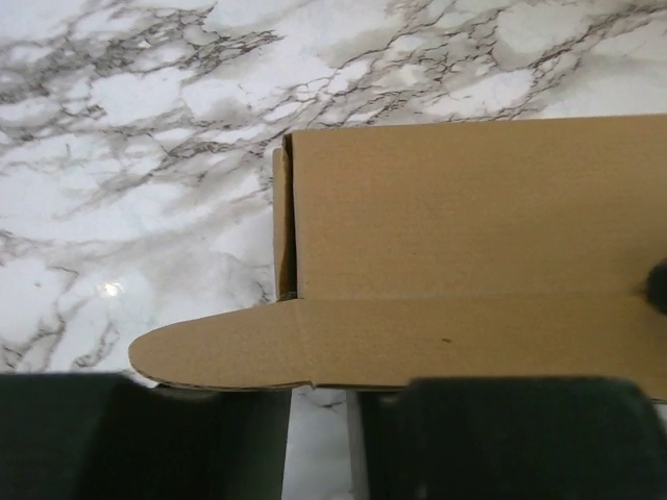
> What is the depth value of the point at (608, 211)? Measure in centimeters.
Roughly 14.9 centimeters
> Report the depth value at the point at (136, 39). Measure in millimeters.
Roughly 270 millimeters
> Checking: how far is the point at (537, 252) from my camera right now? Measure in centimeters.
Roughly 13.9 centimeters
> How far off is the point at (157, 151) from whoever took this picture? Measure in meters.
Roughly 0.239 meters
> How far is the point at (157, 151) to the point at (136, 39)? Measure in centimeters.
Roughly 9.4 centimeters
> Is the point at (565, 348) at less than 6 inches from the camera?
Yep
